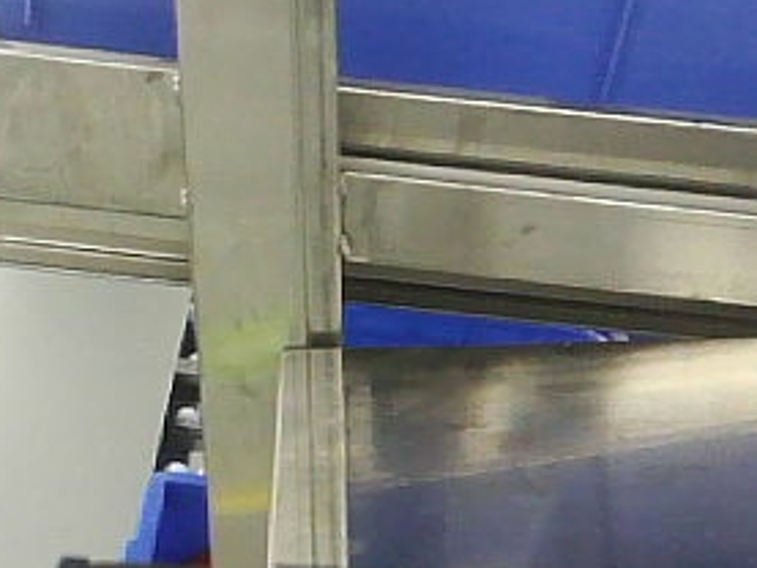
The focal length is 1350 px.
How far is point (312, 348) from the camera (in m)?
0.587
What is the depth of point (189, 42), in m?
0.540
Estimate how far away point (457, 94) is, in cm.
60.2
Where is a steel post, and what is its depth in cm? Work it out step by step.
Location: (252, 72)
Edges: (190, 225), (338, 216)
Size in pixels = √((338 - 190)² + (225 - 216)²) = 148 px
True size ≈ 6.2 cm
Distance from the camera = focal length · true size / size in pixels = 1350 · 6.2 / 148 = 56.6 cm
